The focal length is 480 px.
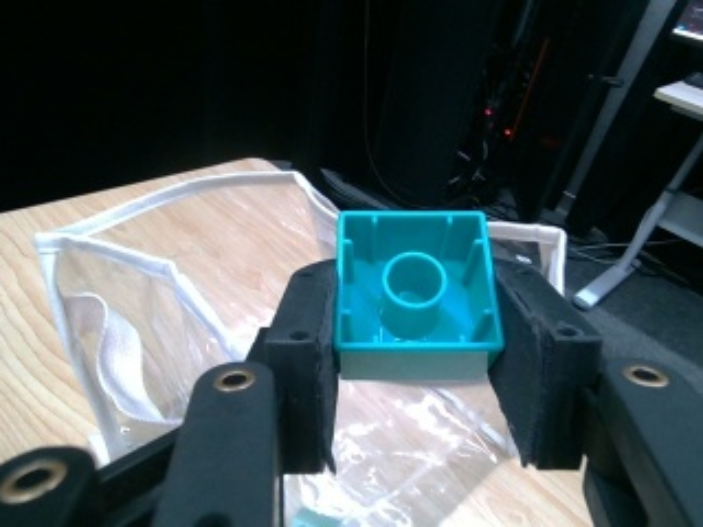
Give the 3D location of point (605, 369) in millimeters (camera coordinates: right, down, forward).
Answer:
(37, 15, 67)

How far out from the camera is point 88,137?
1350mm

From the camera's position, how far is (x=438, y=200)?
179.7 cm

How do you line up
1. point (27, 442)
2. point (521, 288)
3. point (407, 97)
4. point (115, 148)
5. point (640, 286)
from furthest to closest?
1. point (640, 286)
2. point (407, 97)
3. point (115, 148)
4. point (27, 442)
5. point (521, 288)

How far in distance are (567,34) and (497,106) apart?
388mm

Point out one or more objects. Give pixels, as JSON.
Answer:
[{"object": "teal block", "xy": [414, 295]}]

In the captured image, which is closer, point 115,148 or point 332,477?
point 332,477

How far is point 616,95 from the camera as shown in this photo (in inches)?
72.71

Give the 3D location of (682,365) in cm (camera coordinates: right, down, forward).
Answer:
(109.2, 33.7, 151.7)

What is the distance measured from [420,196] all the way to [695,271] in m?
1.203

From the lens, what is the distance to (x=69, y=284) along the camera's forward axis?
0.266m

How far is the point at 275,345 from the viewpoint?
0.230 feet

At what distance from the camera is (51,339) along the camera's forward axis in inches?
15.87

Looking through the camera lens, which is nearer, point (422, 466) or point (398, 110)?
point (422, 466)

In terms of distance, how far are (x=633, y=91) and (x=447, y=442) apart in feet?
6.211

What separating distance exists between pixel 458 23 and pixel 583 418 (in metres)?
1.597

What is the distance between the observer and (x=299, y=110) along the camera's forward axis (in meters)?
1.661

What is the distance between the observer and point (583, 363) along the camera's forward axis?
0.227ft
